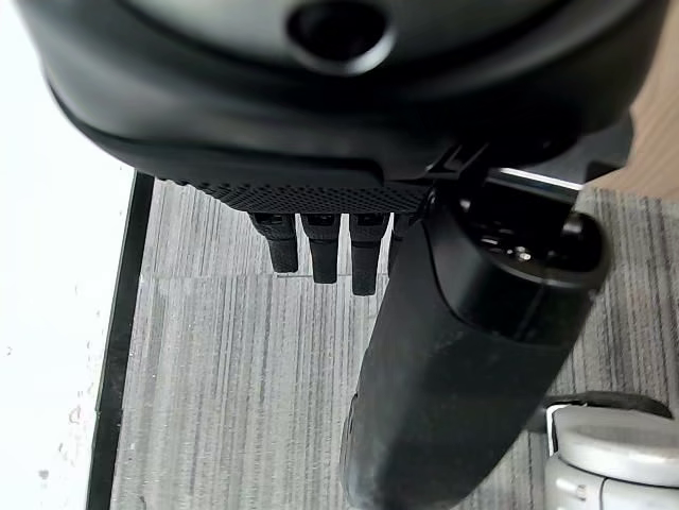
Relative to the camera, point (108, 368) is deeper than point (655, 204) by 17.5 centimeters.
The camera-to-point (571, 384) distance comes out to 44.9 centimeters.
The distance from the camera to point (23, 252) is 53.1 centimeters.
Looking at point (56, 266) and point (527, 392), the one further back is point (56, 266).
